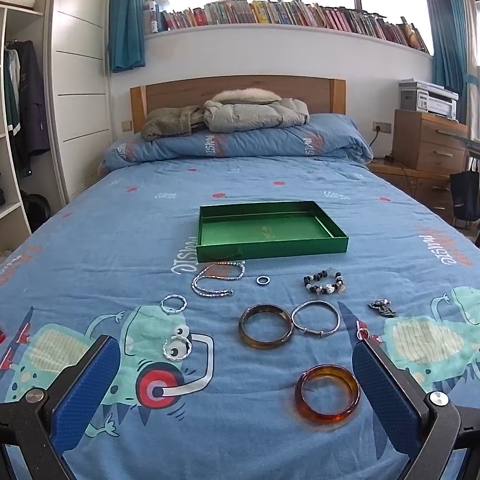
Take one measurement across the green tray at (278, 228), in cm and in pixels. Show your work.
True size ≈ 31.8 cm
Opposite edges: (197, 234), (336, 224)
Size in pixels = √((336 − 197)² + (234 − 224)²) = 139 px
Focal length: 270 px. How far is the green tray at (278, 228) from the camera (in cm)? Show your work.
Depth = focal length × true size ÷ size in pixels = 270 × 31.8 ÷ 139 = 61.8 cm
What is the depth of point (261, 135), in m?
1.407
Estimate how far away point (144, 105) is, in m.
1.731
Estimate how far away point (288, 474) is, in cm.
20.4
